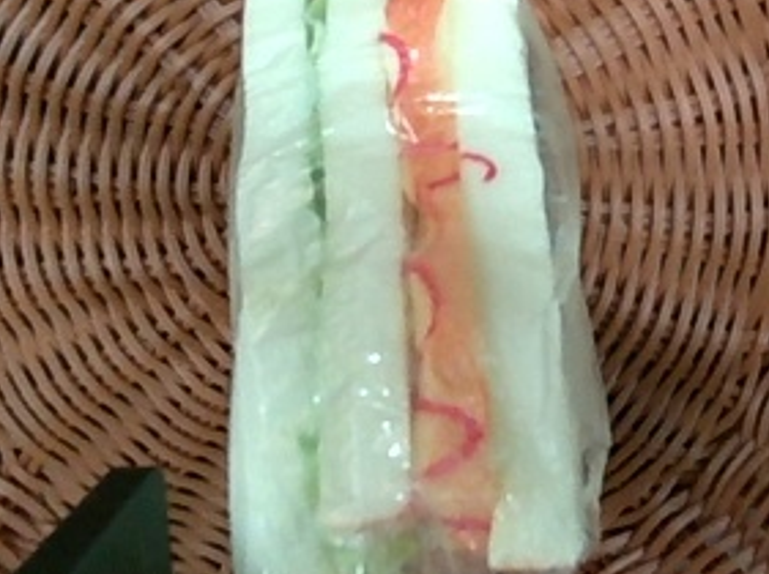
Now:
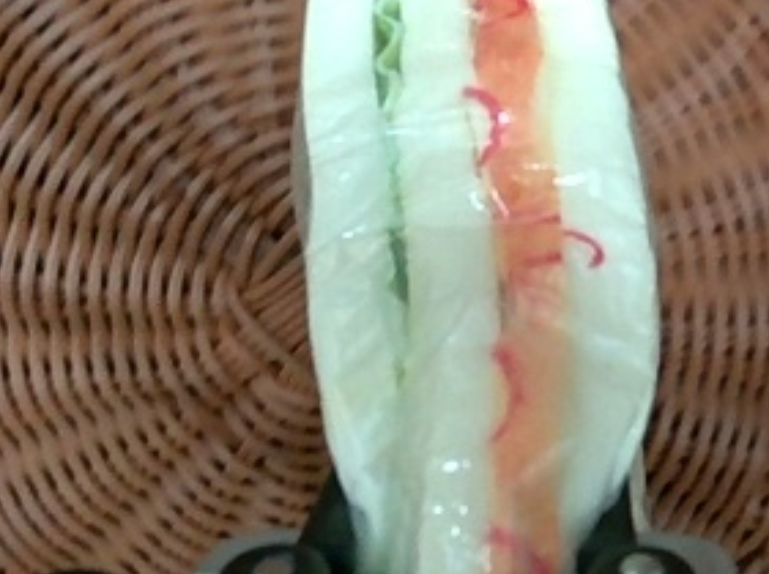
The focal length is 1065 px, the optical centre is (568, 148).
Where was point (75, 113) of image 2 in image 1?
[84, 8]
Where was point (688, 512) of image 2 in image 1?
[669, 391]
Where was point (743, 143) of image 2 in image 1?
[722, 39]
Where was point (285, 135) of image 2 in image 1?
hidden
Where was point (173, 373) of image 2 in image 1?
[181, 258]
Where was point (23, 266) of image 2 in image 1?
[35, 157]
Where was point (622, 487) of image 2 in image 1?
on the gripper
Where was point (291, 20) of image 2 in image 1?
out of view
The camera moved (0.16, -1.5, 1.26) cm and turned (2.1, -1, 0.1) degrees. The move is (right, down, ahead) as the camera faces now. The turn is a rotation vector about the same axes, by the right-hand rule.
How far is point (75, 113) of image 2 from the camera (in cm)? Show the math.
In image 1: (84, 8)
Lens distortion: small
With the camera's turn undone = (84, 8) rotated by (-2.1, 1, -0.1) degrees = (108, 49)
Disparity in y = 49 - 113 = -64 px
Pixels from centre = 49 - 148 = -99 px
Depth = (focal length * move down - pixels from centre * move ahead) / disparity = (1065 * (-1.5) - (-99) * 1.26) / (-64) = (-1597.5 - (-124.74)) / (-64) = -1472.76 / (-64) = 23.0 cm
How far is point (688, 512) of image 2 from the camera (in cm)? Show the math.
In image 1: (669, 391)
Lens distortion: small
With the camera's turn undone = (669, 391) rotated by (-2.1, 1, -0.1) degrees = (689, 433)
Disparity in y = 433 - 512 = -79 px
Pixels from centre = 433 - 148 = 285 px
Depth = (focal length * move down - pixels from centre * move ahead) / disparity = (1065 * (-1.5) - 285 * 1.26) / (-79) = (-1597.5 - 359.1) / (-79) = -1956.6 / (-79) = 24.8 cm
